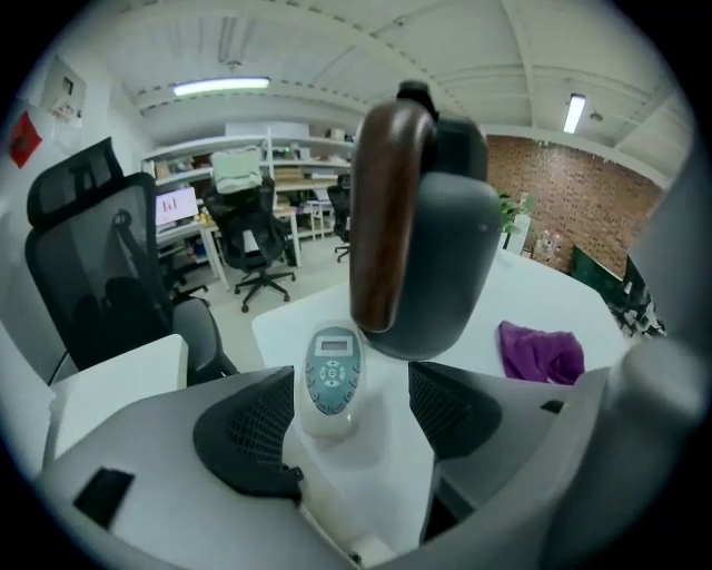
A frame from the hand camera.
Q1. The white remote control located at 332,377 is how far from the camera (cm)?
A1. 12.4

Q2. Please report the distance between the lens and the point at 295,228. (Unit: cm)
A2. 184.5

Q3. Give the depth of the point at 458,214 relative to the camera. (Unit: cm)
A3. 8.5

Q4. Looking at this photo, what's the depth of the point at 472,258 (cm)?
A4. 9.6

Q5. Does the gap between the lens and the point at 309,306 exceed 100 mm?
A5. yes

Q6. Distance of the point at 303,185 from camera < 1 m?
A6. no

